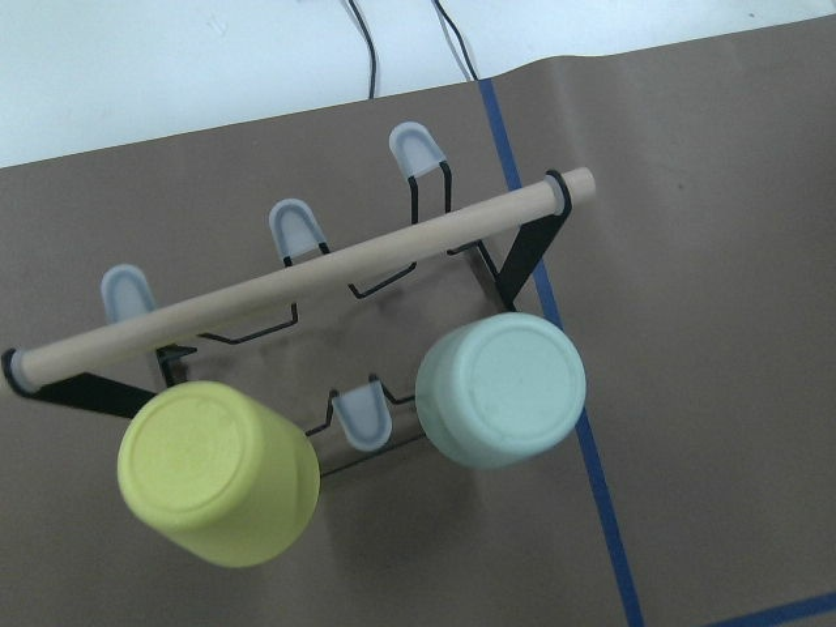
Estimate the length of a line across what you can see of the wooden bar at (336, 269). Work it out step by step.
Actual size ≈ 22.2 cm
Edges: (13, 375), (559, 196)
Apparent size = √((559 − 13)² + (375 − 196)²) = 575 px
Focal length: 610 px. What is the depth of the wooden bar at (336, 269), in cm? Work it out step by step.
Distance = focal length × actual size ÷ apparent size = 610 × 22.2 ÷ 575 = 23.6 cm
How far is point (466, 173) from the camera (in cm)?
44.5
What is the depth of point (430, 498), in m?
0.392
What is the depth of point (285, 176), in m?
0.442
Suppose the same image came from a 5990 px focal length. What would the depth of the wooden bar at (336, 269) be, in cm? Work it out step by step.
Distance = focal length × actual size ÷ apparent size = 5990 × 22.2 ÷ 575 = 231.3 cm
